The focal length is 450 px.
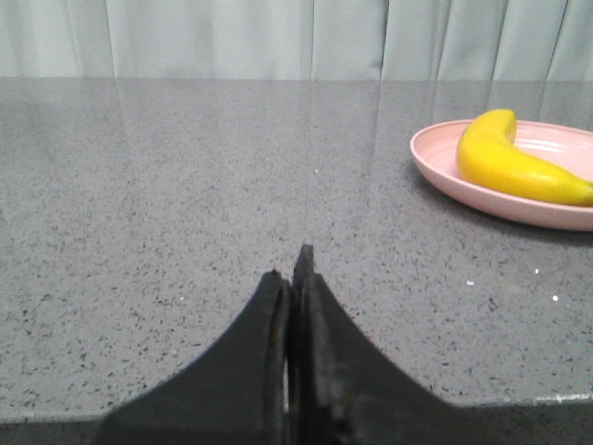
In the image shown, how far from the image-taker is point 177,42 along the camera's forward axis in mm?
721

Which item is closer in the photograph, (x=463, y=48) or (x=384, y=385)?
(x=384, y=385)

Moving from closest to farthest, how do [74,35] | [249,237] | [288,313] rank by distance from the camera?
[288,313]
[249,237]
[74,35]

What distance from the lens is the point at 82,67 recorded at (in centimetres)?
73.2

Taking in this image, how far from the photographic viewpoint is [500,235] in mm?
305

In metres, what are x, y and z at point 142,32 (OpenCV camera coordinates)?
(-0.241, -0.262, 0.710)

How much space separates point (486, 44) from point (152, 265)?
698 mm

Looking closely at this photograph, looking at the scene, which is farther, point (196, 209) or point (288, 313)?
point (196, 209)

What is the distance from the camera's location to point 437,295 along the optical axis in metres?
0.25

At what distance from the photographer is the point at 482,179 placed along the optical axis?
1.062 feet

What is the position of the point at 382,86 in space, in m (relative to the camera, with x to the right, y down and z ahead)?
(0.135, -0.183, 0.722)

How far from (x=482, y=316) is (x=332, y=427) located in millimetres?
194

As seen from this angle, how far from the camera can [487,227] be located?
314mm

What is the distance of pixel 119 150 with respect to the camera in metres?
0.44

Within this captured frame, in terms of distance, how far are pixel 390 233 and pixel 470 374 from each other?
0.398 feet

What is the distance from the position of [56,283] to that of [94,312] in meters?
0.04

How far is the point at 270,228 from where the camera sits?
1.015 ft

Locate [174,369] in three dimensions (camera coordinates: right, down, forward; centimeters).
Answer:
(-5.3, 7.2, 19.8)

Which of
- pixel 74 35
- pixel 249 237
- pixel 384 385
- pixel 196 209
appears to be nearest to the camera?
pixel 384 385

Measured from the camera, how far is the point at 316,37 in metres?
0.73

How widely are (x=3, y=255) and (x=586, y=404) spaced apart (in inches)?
12.34

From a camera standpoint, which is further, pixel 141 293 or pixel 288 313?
pixel 141 293

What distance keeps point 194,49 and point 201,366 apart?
0.72 metres
